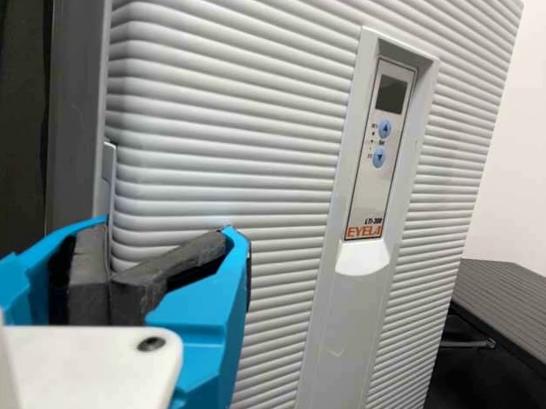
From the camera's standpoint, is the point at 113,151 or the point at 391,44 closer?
the point at 113,151

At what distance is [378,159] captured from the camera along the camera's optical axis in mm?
248

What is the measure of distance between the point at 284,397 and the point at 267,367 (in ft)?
0.097

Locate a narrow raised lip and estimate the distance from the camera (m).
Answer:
[109,171], 0.171 m

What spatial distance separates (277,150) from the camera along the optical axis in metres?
0.201

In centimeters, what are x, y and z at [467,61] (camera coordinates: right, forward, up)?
(13.5, 27.4, 9.9)

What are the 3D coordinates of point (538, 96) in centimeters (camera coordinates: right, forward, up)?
(43.9, 65.1, 17.9)

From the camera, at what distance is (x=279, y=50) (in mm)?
188

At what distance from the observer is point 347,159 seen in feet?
0.756

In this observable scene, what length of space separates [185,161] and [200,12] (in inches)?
2.47

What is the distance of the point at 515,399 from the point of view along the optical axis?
1.486ft

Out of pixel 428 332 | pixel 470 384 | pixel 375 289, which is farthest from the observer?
pixel 470 384

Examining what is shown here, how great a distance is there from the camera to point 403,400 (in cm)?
34.2

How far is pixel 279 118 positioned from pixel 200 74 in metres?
0.047

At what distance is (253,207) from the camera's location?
201mm

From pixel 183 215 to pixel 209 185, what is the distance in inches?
0.72

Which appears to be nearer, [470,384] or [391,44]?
[391,44]

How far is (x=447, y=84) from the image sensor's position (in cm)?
26.7

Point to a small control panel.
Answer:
(382,145)
